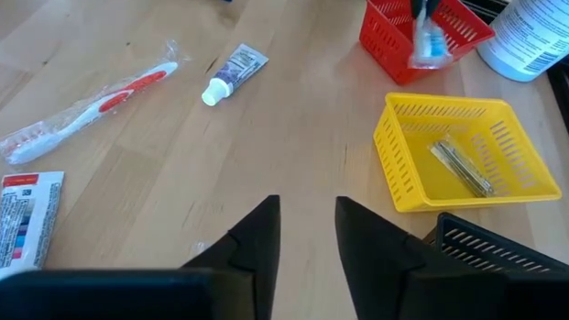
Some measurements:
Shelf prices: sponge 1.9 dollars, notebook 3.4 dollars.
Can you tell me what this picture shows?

It shows my gripper over a wooden table with small items and colourful plastic baskets on it.

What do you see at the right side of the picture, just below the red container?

It is a yellow plastic basket with a small packaged item inside.

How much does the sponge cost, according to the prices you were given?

The sponge costs 1.9 dollars.

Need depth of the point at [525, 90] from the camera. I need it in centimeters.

44.8 centimetres

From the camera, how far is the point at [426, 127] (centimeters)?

32.5 centimetres

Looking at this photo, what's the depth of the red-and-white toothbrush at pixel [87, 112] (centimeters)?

25.2 centimetres

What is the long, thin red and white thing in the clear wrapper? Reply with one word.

Toothbrush

